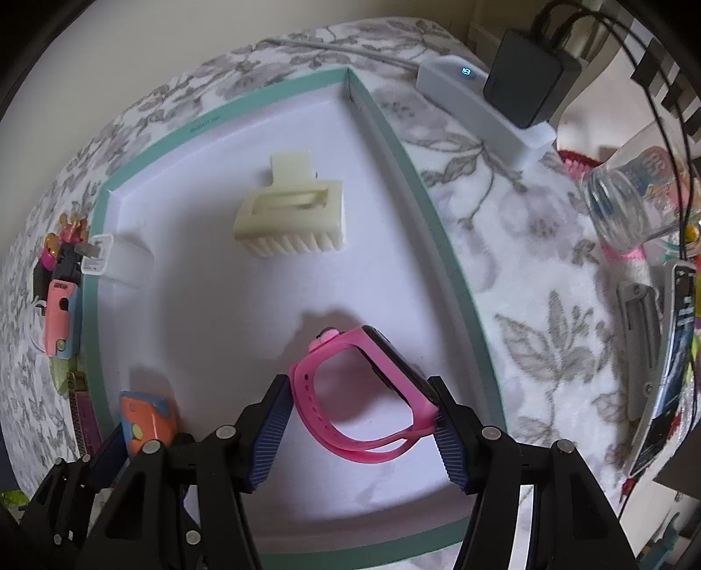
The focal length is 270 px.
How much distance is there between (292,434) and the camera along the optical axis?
12.7 centimetres

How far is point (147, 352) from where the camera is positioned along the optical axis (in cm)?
13.9

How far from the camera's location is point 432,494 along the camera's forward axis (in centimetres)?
11.7

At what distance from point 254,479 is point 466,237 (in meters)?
0.153

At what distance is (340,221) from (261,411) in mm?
82

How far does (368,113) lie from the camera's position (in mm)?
145

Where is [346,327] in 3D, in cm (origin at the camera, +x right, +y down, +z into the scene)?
(-0.5, 0.9, 13.5)

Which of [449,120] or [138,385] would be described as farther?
[449,120]

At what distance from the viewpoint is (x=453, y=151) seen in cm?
15.5

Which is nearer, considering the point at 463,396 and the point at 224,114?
the point at 463,396

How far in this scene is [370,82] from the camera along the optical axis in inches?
6.77

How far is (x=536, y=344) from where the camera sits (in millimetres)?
130

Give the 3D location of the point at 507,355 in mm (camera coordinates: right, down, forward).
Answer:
(83, 26, 130)

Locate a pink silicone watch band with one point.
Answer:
[364, 395]

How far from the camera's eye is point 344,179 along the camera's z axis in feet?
0.495

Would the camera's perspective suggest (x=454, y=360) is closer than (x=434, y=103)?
Yes

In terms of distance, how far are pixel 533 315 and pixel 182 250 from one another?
0.730 feet
